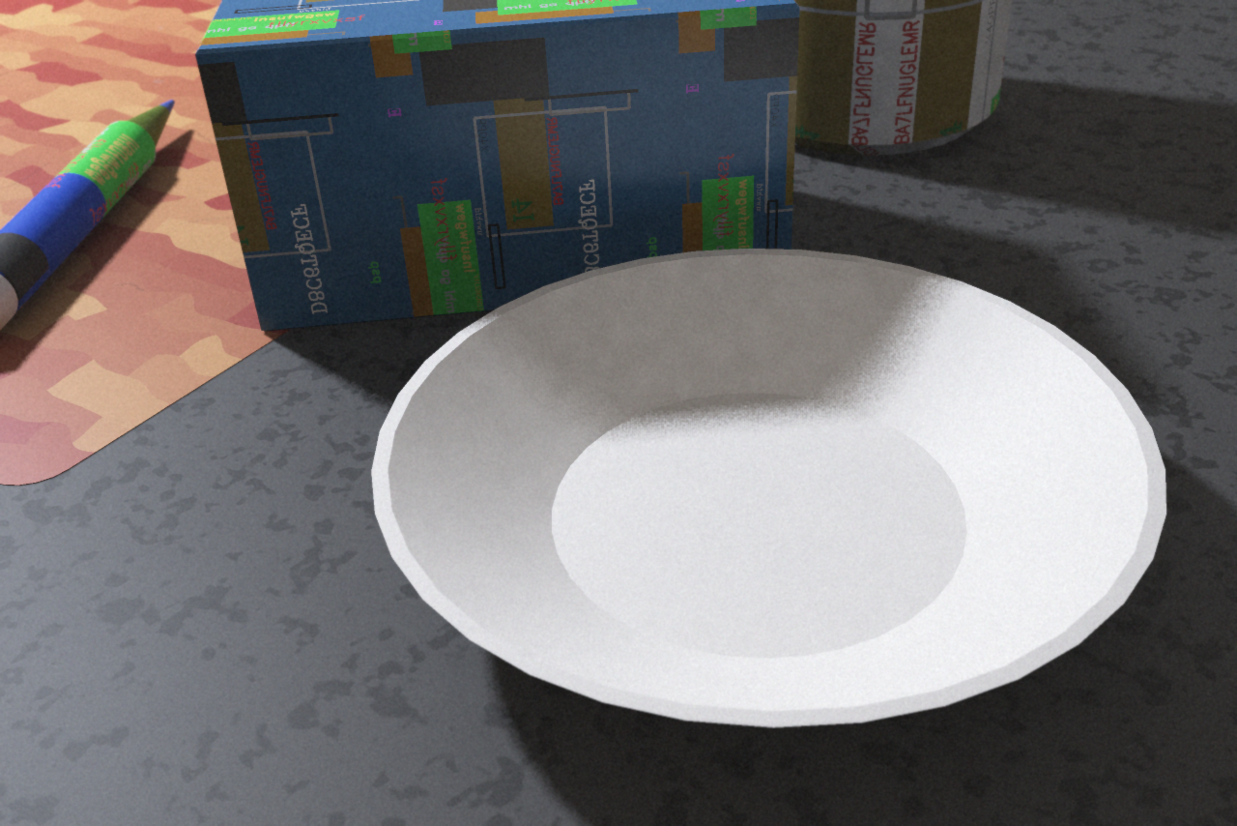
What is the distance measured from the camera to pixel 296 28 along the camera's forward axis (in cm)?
29.2

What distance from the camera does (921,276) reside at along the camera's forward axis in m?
0.29

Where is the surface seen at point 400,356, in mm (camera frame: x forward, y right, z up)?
(313, -53, 14)

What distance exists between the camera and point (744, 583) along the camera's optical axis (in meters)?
0.24

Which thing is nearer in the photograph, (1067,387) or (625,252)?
(1067,387)

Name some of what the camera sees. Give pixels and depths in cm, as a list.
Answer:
- plate (769, 486): 25.8 cm

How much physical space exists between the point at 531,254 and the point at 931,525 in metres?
0.12

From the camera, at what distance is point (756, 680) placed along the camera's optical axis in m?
0.21

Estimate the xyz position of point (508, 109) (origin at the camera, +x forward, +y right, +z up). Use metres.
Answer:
(0.297, -0.025, 0.070)

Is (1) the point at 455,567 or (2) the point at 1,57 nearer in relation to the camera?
(1) the point at 455,567

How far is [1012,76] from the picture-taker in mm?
442

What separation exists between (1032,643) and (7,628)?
0.18 m

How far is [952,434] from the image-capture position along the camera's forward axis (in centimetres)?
26.5

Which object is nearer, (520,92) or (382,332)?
(520,92)

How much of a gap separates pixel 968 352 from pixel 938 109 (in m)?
0.14

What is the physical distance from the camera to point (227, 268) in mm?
353

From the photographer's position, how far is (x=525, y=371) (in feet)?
0.91

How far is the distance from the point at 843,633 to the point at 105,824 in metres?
0.12
